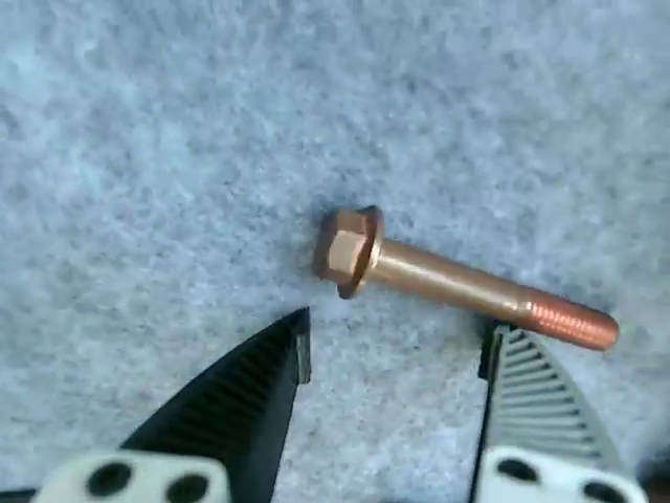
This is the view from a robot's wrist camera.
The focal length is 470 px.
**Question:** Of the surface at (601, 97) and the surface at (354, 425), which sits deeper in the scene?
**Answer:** surface at (354, 425)

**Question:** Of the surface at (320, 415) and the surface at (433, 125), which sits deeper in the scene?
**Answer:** surface at (320, 415)

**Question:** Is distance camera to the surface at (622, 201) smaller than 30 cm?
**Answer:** Yes

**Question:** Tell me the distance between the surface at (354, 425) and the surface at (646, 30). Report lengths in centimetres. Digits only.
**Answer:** 12.8

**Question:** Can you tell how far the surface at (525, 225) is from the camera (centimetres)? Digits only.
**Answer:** 12.1

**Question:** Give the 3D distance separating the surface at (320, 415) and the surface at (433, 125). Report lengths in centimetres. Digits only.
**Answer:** 9.2

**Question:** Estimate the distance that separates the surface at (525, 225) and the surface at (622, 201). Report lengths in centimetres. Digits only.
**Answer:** 2.4

